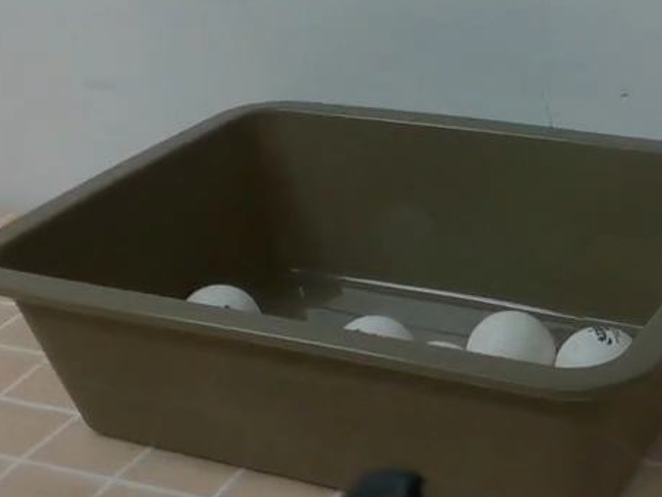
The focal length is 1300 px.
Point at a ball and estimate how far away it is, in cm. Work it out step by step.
Position in the image: (512, 331)
Edge pixels: (476, 327), (554, 342)
Apparent size = √((554 − 476)² + (342 − 327)²) = 79 px
Actual size ≈ 3.5 cm
Depth = focal length × actual size ÷ apparent size = 1300 × 3.5 ÷ 79 = 57.6 cm
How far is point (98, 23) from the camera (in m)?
0.739
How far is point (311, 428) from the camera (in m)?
0.498
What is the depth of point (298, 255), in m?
0.706
